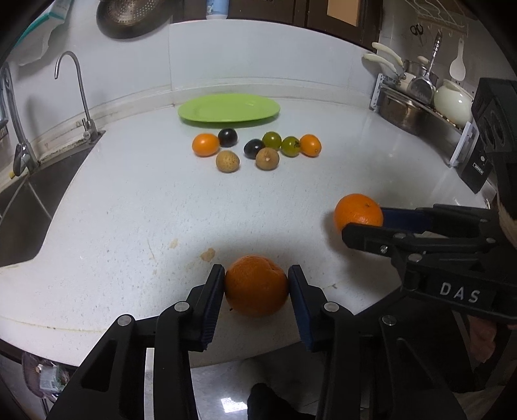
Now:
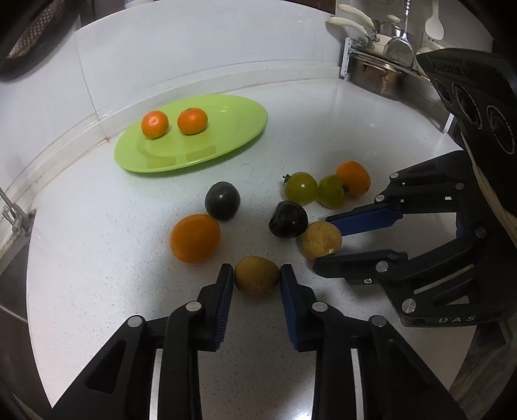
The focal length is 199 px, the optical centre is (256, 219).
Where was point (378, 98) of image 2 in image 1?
[398, 130]
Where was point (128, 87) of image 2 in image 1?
[198, 74]
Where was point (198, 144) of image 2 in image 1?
[231, 117]
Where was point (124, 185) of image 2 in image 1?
[179, 126]
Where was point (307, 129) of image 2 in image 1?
[306, 126]
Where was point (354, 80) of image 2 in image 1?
[381, 113]
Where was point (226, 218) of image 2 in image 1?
[226, 145]
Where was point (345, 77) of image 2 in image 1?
[374, 108]
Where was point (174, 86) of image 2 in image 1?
[230, 82]
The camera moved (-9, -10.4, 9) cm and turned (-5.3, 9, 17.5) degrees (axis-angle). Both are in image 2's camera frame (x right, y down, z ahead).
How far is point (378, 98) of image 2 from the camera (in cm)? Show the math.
Match in image 1: (398, 130)
Lens distortion: too large to triangulate
Depth by eye ~ 42.0 cm
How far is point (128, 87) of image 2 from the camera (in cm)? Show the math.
Match in image 1: (198, 74)
Lens distortion: too large to triangulate
Depth by eye ~ 24.4 cm
